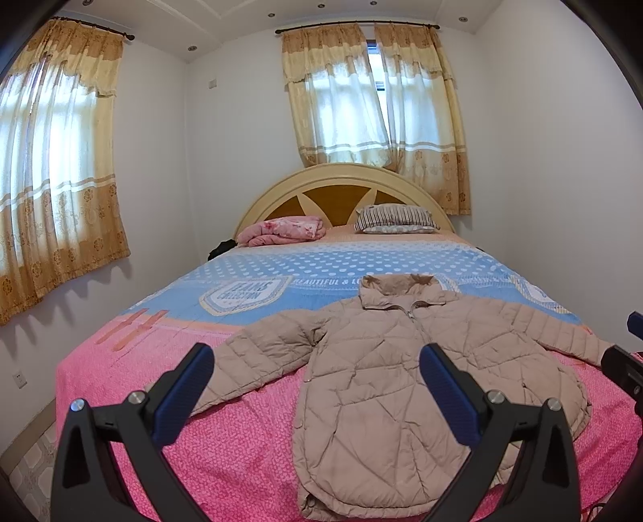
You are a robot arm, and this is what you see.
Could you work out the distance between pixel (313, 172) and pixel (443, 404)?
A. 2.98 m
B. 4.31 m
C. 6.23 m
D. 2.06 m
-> D.
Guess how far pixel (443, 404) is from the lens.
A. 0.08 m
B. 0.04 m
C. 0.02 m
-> A.
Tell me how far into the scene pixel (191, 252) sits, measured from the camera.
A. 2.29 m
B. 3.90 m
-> A.
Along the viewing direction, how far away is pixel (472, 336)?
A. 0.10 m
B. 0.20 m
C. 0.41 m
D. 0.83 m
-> C.
